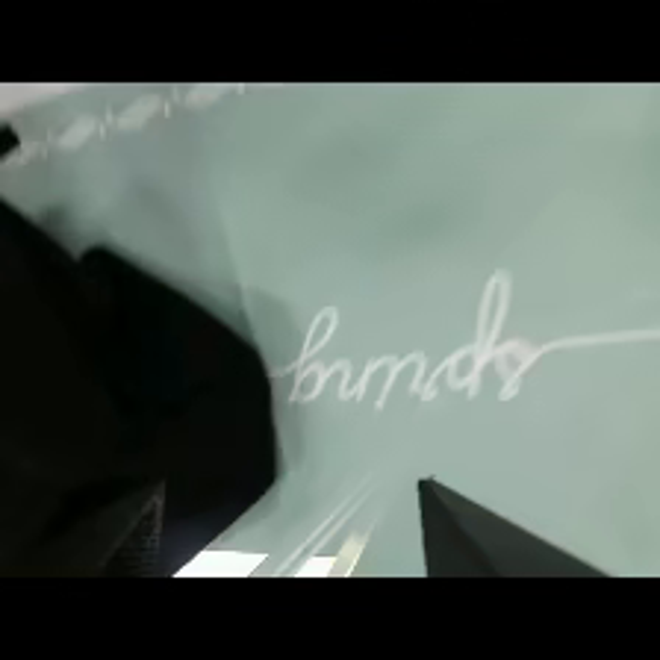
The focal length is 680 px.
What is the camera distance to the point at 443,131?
0.752 ft

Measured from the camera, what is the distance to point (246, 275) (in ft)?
0.911

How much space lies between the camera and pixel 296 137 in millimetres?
252

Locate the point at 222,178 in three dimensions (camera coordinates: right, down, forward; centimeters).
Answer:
(-2.6, -7.5, 27.0)

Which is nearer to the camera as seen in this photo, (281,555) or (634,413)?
(634,413)

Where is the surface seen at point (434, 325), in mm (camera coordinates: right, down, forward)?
(55, -15, 249)

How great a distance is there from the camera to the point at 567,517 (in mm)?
247

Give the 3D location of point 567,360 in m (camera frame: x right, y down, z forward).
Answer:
(0.096, -0.002, 0.231)

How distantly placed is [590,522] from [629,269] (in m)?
0.092

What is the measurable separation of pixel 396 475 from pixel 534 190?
0.121 m

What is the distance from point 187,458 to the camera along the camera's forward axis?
0.306 metres

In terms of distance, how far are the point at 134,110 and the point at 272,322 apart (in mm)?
105

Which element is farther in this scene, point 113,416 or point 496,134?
point 113,416

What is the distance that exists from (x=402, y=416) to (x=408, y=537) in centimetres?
5.4

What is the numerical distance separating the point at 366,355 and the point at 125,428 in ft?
0.389

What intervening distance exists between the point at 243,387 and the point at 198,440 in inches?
1.35

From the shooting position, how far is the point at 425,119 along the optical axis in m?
0.231

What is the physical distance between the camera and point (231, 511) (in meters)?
0.312

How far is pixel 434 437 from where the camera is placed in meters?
0.262

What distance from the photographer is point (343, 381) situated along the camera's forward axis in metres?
0.273
